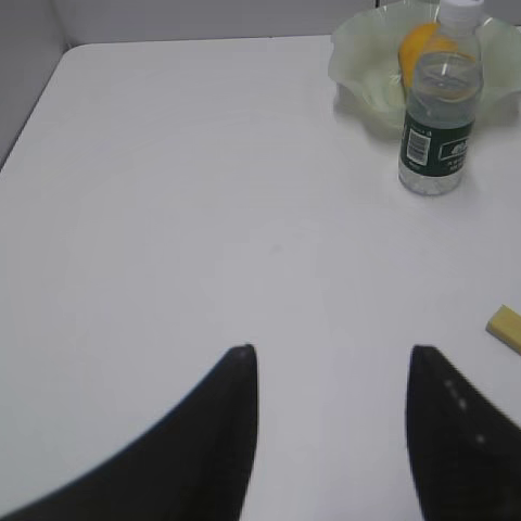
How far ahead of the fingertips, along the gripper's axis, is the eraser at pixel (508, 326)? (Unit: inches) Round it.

10 in

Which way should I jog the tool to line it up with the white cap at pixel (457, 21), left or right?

right

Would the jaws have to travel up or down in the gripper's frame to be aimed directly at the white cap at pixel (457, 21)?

up

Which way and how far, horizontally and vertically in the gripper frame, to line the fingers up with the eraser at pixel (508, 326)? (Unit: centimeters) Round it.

right 13 cm / down 12 cm

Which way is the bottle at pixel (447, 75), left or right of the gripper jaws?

right

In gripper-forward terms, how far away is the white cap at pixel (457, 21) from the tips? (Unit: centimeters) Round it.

32 cm

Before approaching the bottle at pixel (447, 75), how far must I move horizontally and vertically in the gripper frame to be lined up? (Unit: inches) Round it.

right 4 in / up 2 in

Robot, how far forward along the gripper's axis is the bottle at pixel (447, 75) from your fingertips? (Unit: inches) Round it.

13 in

